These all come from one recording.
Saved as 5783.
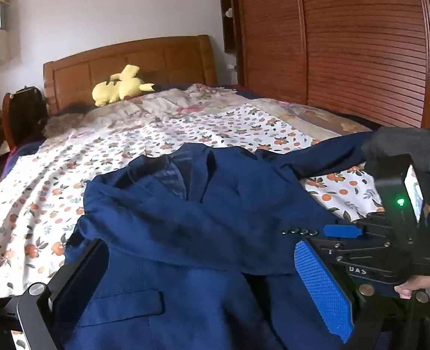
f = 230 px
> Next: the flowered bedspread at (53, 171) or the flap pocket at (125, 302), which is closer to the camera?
the flap pocket
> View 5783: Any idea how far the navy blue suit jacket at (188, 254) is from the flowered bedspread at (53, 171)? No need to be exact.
around 23 in
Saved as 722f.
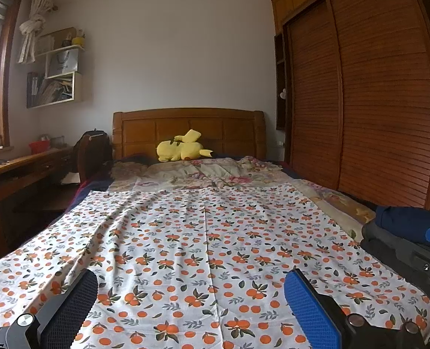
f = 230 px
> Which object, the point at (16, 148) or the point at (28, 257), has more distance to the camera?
the point at (16, 148)
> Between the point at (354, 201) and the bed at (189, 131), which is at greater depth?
the bed at (189, 131)
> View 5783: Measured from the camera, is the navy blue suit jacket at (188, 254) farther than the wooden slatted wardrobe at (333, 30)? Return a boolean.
false
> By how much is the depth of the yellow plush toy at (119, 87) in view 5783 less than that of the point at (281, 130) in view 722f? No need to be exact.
35 in
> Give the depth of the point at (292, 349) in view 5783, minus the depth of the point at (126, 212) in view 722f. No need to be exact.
-28 in
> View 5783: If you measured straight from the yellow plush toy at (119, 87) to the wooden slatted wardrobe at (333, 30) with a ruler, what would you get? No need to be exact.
around 57 in
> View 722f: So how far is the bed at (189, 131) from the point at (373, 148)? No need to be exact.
around 58 in
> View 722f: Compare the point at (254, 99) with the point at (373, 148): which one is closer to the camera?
the point at (373, 148)
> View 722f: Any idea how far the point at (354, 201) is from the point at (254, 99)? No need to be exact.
around 64 in
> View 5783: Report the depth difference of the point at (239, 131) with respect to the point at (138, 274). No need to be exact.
around 22 in
